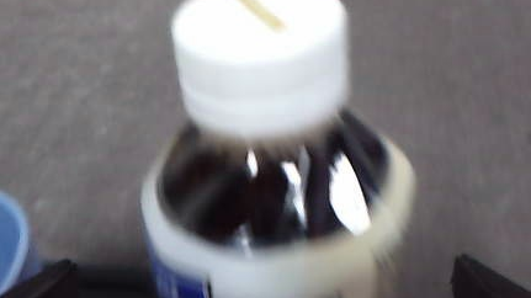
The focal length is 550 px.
[request] Estimate the camera's range to the fuller oolong bottle at [277, 200]. Answer in cm. Answer in JSON.
[reply] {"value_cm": 10.3}
[request] What planar move lines the claw up with the fuller oolong bottle at [277, 200], no forward motion (cm)? Answer in JSON. Use signs: + is left and down.
[reply] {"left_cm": -0.1, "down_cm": -2.5}
